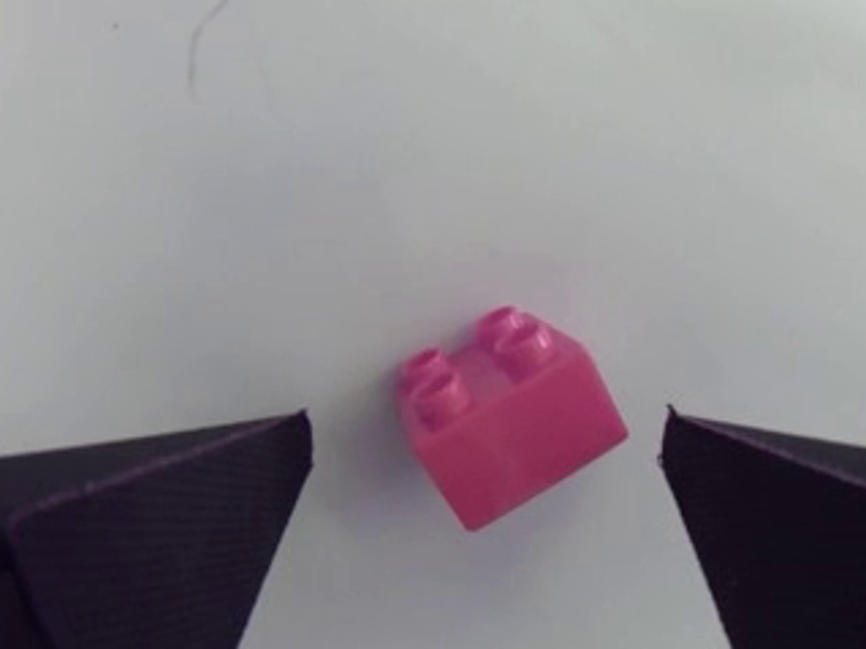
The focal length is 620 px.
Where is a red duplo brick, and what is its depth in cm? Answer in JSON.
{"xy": [511, 416], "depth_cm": 10.1}
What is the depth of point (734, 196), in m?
0.139
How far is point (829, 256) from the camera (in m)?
0.149
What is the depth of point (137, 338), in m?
0.111
